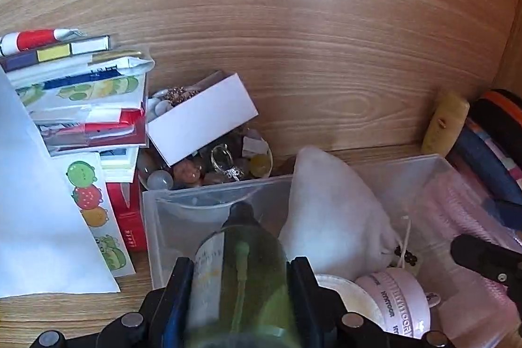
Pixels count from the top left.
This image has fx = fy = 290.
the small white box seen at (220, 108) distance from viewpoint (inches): 7.2
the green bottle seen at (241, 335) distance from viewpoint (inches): 3.0
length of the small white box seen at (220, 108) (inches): 2.8
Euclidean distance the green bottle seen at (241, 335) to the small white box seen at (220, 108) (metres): 0.145
